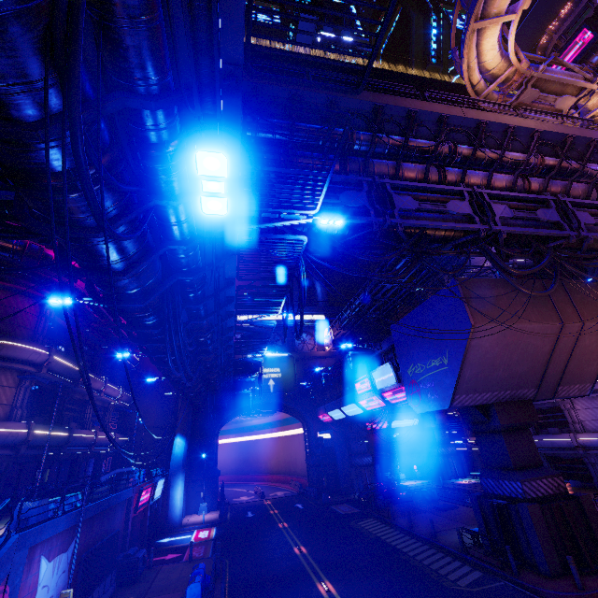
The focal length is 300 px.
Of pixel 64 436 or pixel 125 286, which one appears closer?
pixel 125 286

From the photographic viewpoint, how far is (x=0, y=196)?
356 inches

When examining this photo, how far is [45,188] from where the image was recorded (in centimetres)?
454

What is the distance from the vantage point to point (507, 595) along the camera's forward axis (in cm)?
1264

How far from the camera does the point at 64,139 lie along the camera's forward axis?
327cm

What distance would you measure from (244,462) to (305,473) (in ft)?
71.8

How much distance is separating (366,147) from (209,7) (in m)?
12.9

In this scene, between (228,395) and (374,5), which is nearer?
(374,5)

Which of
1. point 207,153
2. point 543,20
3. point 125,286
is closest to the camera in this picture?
point 207,153

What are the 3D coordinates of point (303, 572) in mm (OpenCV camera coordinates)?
(237, 15425, 16875)

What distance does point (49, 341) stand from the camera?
22062mm

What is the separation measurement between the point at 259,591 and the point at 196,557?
8.44 m

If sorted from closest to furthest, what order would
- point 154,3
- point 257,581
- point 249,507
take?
point 154,3
point 257,581
point 249,507

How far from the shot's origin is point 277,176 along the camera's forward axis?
12359 mm

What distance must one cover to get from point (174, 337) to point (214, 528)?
27.6 meters

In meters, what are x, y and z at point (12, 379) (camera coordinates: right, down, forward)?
(-17.35, 4.90, 18.11)

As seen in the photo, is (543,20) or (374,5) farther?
(543,20)

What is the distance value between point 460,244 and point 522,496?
1321 centimetres

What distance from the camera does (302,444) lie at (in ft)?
160

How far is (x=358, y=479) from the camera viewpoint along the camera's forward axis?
37.5m

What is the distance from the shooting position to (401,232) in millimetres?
12000

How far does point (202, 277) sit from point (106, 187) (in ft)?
15.4

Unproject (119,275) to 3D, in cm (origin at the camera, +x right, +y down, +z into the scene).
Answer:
(-400, -53, 664)
